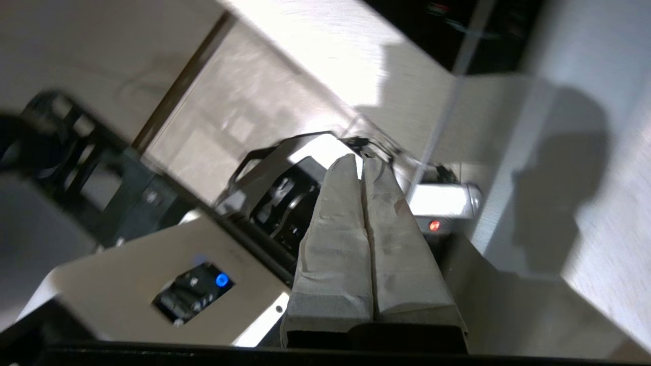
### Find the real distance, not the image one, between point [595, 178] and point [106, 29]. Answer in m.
1.109 meters

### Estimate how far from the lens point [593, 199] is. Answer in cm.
35.2 centimeters

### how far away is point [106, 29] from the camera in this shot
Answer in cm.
88.1 centimeters

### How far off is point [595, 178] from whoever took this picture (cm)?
35.0 centimeters

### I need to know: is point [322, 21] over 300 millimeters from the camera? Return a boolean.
True

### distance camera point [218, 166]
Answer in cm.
133.3 centimeters

